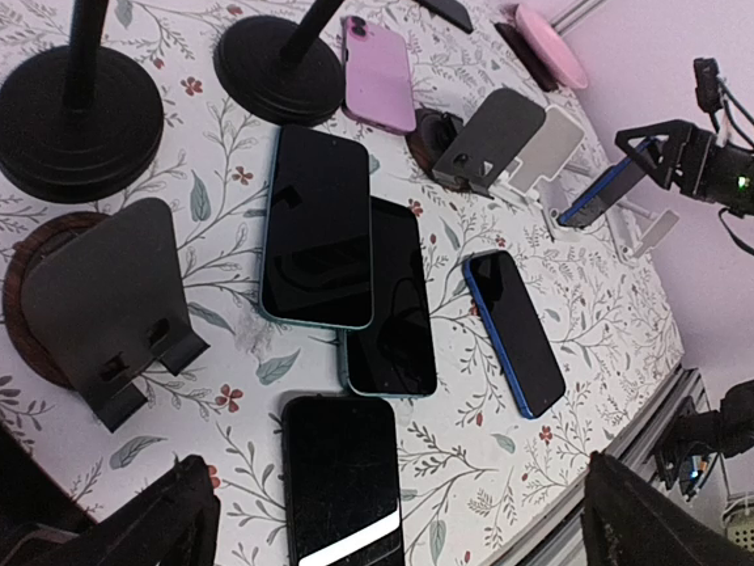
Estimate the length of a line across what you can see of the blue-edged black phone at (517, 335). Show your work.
Real size ≈ 14.7 cm
Edge pixels: (483, 254), (548, 408)
Size in pixels = √((548 − 483)² + (408 − 254)²) = 167 px
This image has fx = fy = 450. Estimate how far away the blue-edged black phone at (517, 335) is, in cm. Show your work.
Distance = focal length × real size / size in pixels = 450 × 14.7 / 167 = 39.6 cm
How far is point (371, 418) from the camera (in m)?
0.25
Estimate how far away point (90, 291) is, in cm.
13.4
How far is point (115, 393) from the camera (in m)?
0.17
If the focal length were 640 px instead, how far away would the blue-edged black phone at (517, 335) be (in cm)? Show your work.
Distance = focal length × real size / size in pixels = 640 × 14.7 / 167 = 56.3 cm
